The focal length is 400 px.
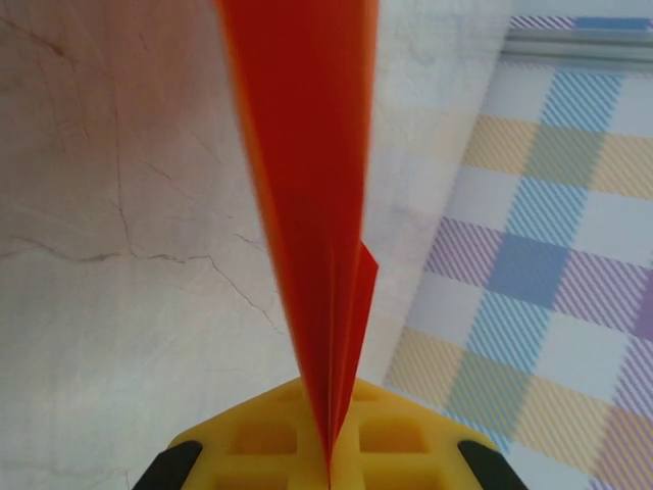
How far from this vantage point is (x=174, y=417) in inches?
6.52

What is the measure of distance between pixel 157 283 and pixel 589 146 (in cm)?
63.1

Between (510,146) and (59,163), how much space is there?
630 mm

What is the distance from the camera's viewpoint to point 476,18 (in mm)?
406

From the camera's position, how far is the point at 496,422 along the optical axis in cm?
52.0

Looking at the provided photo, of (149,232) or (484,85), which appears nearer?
(149,232)

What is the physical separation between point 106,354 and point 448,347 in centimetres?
51.4

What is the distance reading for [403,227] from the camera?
384 millimetres

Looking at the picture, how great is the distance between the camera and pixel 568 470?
0.480 metres

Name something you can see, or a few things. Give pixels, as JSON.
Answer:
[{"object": "folded paper", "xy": [307, 204]}]

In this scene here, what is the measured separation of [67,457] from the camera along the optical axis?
125 mm

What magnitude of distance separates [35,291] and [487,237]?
0.576m

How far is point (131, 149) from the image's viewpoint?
0.114 meters

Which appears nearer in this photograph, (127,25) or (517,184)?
(127,25)

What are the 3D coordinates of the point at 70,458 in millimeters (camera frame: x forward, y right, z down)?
(126, -80, 67)

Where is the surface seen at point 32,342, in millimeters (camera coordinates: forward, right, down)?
(105, -77, 25)

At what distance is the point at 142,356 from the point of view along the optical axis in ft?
0.460
